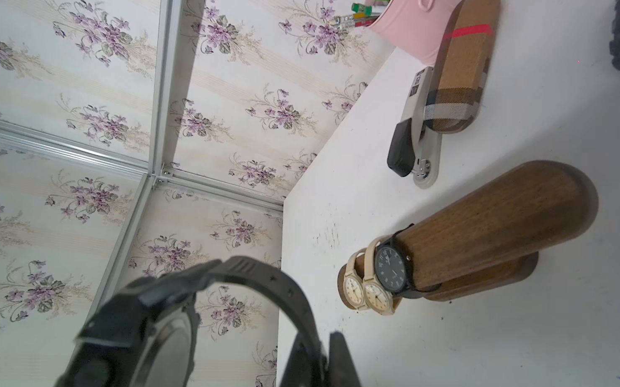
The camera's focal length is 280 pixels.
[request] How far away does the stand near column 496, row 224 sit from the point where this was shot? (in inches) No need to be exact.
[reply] Somewhere near 7 in.
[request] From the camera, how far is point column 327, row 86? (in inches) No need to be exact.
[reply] Maybe 25 in.
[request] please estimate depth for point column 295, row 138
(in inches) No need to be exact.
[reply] 29 in, roughly.
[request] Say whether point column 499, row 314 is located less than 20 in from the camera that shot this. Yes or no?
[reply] Yes.
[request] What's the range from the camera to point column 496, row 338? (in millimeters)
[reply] Point column 496, row 338 sits about 251 mm away.
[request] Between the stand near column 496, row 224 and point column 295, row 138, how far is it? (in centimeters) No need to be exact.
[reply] Around 60 cm.
